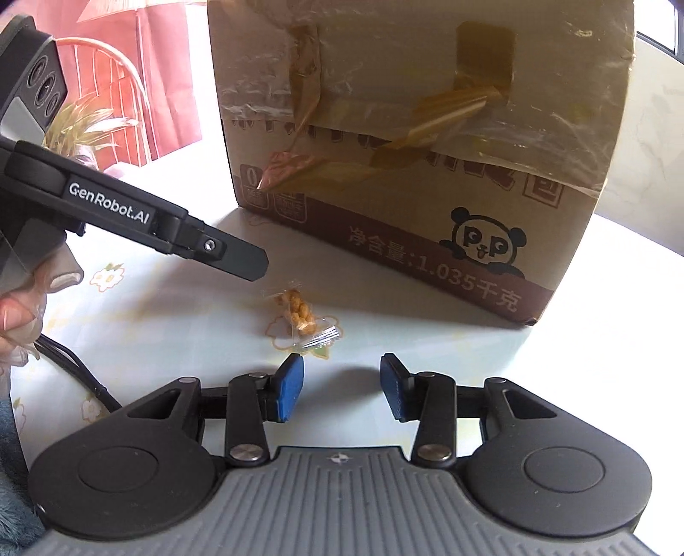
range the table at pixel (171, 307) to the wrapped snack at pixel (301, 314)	9.8 cm.
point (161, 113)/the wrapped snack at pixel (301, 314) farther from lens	Point (161, 113).
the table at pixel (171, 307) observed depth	20.8 cm.
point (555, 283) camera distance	15.5 cm.
